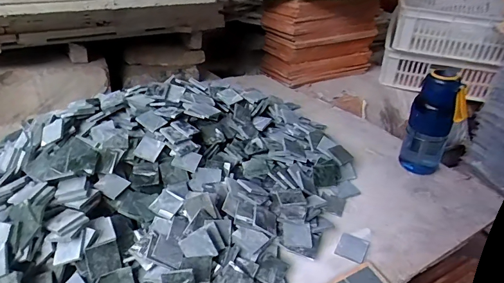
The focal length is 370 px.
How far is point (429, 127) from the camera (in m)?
0.762
